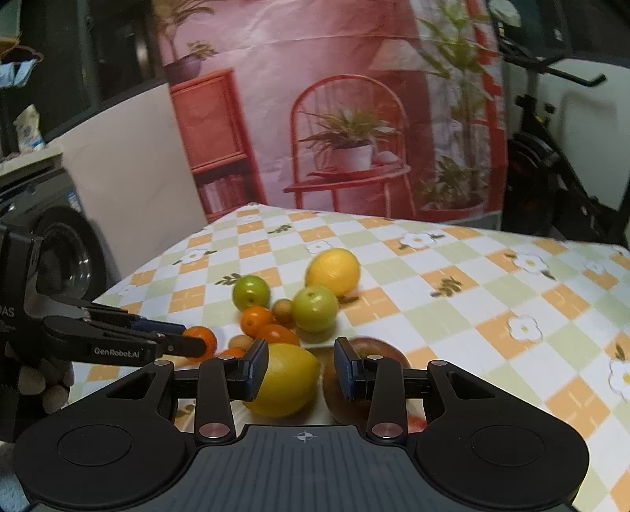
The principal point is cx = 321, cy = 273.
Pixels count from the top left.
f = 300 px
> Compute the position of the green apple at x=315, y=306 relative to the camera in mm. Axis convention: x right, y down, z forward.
(13, 29, 278)
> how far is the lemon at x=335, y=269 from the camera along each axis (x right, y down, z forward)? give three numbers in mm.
(36, -7, 314)
